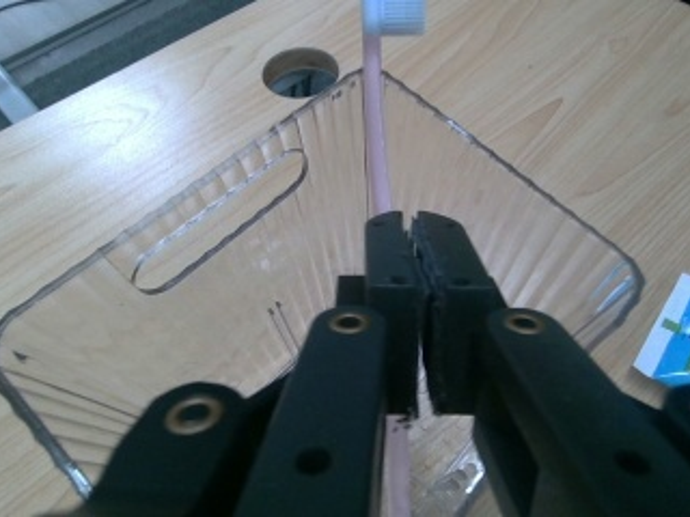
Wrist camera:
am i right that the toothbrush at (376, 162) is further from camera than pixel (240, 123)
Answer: no
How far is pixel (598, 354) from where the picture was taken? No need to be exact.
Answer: ~20 centimetres
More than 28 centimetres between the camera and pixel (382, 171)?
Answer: no
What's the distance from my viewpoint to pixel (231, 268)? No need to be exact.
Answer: ~14 centimetres
